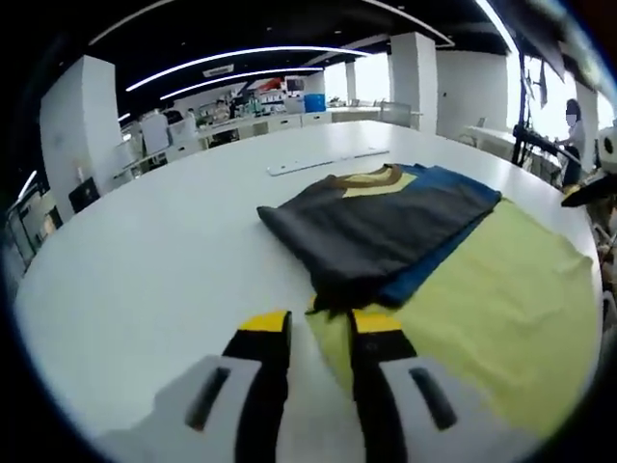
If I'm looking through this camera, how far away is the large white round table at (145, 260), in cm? 19 cm
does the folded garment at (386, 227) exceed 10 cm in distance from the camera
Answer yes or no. yes
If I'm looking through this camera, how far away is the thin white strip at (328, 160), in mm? 408 mm
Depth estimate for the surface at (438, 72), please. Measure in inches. 116 in
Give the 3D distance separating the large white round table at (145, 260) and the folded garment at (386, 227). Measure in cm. 29 cm
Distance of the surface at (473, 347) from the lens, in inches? 3 in
